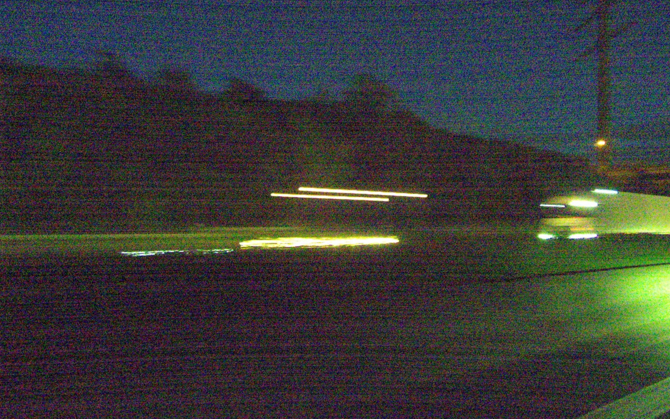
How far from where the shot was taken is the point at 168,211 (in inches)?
1007

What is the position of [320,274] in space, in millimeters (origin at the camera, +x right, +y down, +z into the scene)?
(-132, 560, 3521)

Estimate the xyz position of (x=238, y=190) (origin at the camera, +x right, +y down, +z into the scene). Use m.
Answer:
(-6.33, -1.15, 25.60)

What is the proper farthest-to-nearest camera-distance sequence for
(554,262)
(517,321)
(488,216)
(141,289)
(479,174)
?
(479,174)
(488,216)
(554,262)
(517,321)
(141,289)

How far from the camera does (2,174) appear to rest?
19420 mm

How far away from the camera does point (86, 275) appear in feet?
8.76

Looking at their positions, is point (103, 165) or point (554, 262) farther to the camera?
point (103, 165)

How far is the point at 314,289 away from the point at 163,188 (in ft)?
74.8

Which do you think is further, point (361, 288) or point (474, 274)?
point (474, 274)

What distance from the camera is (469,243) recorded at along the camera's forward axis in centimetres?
558

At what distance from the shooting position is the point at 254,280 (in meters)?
3.05

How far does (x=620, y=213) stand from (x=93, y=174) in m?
35.6

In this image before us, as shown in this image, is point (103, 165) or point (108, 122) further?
point (108, 122)

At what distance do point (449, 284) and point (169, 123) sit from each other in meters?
39.5

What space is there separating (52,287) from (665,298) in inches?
320

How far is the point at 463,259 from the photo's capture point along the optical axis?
4.71 meters

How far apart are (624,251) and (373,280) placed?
15.8 ft

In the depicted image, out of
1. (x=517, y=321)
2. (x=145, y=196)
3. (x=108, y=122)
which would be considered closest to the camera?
(x=517, y=321)

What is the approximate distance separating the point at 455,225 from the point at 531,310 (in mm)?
5722

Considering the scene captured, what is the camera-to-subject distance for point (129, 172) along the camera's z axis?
22.8m

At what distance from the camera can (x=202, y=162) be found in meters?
29.4

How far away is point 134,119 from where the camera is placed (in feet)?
129

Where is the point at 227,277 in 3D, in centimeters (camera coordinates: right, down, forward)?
(-84, 51, 304)
